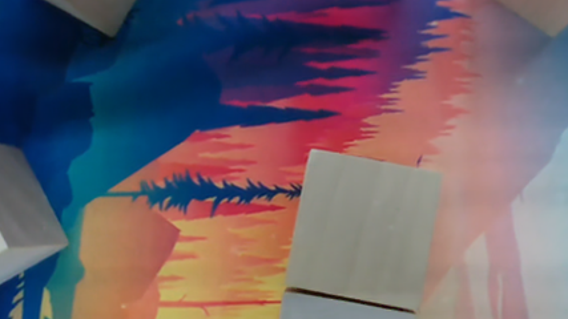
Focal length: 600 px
(1) Check whether the distance from the camera to point x=87, y=137 exceeds 20 inches.
Solution: No.
(2) the depth at point x=233, y=63, in inches? Tell me briefly.
Solution: Around 13.0 inches.
(3) Camera-to-point x=43, y=311 range, in inches? Tell me briefly.
Solution: About 12.9 inches from the camera.
